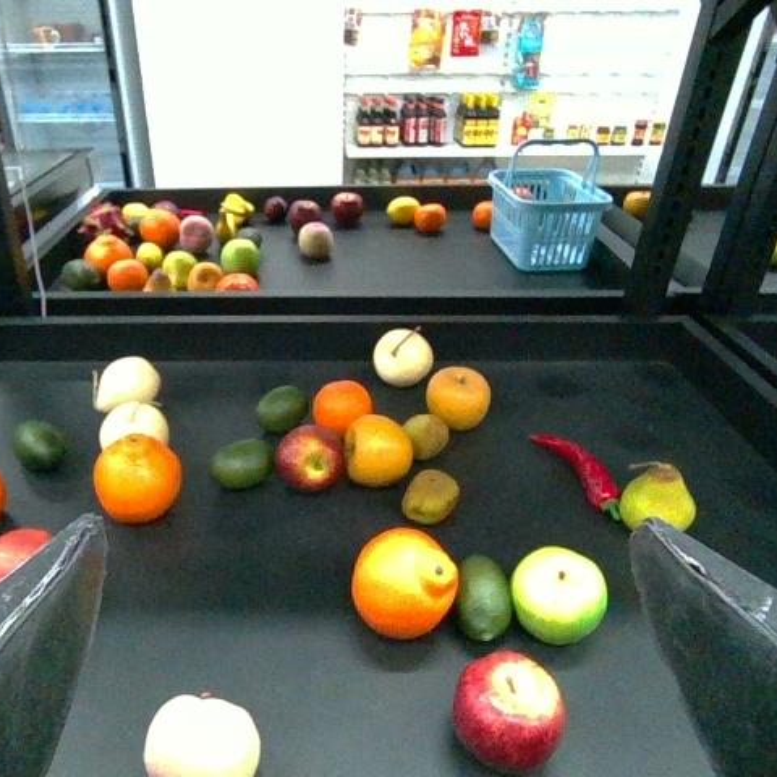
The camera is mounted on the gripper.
Query: How far must I push the gripper forward so the fingertips line up with the red apple in cm? Leave out the unit.
Result: 21.4
Query: Exercise: find the lateral displacement from the fingertips to the red apple. Give it in cm.
Result: right: 13.6
